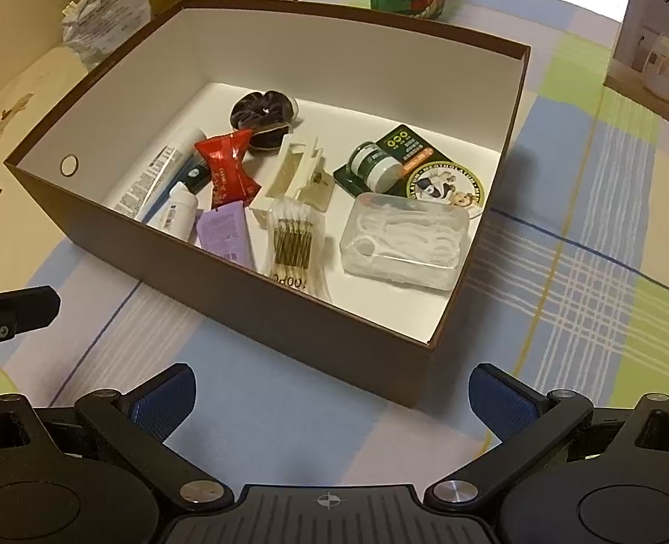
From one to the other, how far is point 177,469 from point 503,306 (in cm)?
27.6

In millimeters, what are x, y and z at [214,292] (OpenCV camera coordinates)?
(-70, 12, 247)

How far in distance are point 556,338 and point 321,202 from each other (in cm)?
21.1

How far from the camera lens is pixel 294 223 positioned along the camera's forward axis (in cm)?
29.5

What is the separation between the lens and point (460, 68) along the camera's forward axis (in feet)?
1.015

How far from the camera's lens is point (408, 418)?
0.265m

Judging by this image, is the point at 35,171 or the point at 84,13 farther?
the point at 84,13

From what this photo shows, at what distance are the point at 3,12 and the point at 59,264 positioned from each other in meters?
1.381

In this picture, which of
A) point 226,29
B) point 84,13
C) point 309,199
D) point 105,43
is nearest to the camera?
point 309,199

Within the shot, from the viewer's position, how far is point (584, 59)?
0.429 m

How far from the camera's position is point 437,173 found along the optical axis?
1.170 ft

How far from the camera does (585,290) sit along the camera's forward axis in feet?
0.964

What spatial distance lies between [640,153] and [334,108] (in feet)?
1.062

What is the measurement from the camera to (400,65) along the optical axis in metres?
0.334

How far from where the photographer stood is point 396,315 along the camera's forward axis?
0.984 ft

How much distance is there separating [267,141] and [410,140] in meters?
0.130

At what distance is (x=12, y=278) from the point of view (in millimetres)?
711

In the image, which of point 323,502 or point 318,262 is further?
point 318,262

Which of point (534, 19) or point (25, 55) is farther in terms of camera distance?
point (25, 55)

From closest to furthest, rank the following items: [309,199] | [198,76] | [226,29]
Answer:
[309,199] → [226,29] → [198,76]

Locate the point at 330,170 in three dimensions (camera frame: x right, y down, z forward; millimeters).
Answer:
(-3, -89, 372)

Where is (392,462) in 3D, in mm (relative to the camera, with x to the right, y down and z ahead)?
(37, 120, 252)
